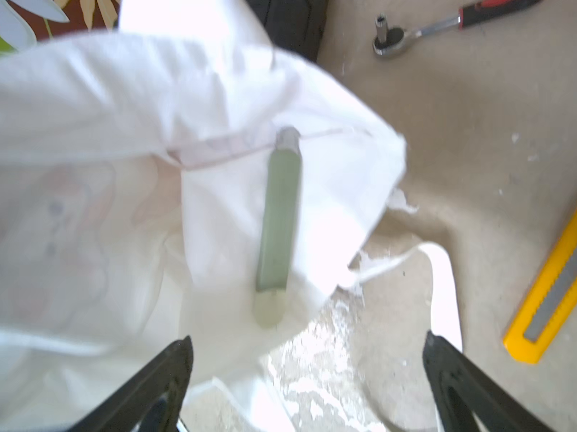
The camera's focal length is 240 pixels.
Prompt: Depth estimate for point <405, 56>, please. I need it in m. No need to be exact. Answer in JSON.
Response: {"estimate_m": 0.26}

Prompt: Depth estimate for point <461, 159>, please. I need it in m. No need to be exact. Answer in JSON.
Response: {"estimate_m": 0.22}

Prompt: Depth estimate for point <504, 367>, please. I need it in m. No need to be exact. Answer in JSON.
Response: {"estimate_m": 0.19}

Prompt: Depth estimate for point <310, 403>, please. I need it in m. No need to be exact. Answer in JSON.
Response: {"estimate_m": 0.26}

Prompt: Depth estimate for point <515, 106>, please. I need it in m. No need to be exact. Answer in JSON.
Response: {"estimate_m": 0.21}

Prompt: Depth estimate for point <352, 64>, please. I need it in m. No need to be exact. Answer in JSON.
Response: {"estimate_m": 0.29}

